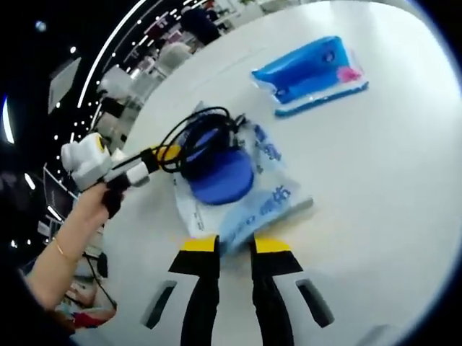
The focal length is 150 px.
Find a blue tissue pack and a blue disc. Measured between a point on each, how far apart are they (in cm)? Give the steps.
Blue tissue pack: at (318, 73), depth ≈ 13.8 cm
Blue disc: at (228, 182), depth ≈ 14.8 cm
Difference across the image ≈ 16.8 cm
Depth difference = 14.8 - 13.8 = 1.0 cm
Distance = sqrt(difference across the image^2 + depth difference^2) = sqrt(16.8^2 + 1.0^2) = 16.8 cm
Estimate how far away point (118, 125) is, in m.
3.369
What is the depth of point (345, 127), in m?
0.111
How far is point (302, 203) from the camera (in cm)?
9.3
